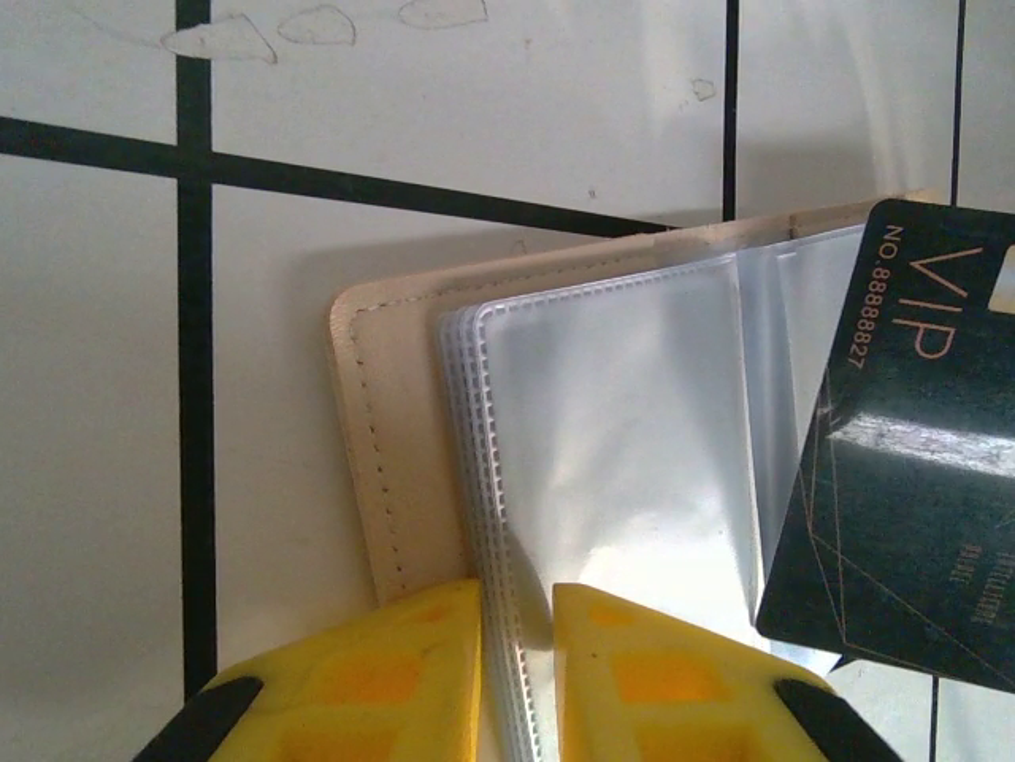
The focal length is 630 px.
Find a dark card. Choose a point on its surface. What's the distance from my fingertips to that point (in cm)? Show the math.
Where the fingertips would meet: pixel (514, 613), depth: about 9.4 cm
Dark card: pixel (893, 570), depth: about 11.6 cm
Forward = object depth - fingertip depth = 11.6 - 9.4 = 2.2 cm
Right of the fingertips: about 7.1 cm
Down from the fingertips: about 0.0 cm
Straight-line distance = sqrt(forward^2 + right^2 + down^2) = sqrt(2.2^2 + 7.1^2 + 0.0^2) = 7.4 cm
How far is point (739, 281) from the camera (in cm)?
12.3
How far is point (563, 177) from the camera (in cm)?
10.6
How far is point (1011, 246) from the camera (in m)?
0.103
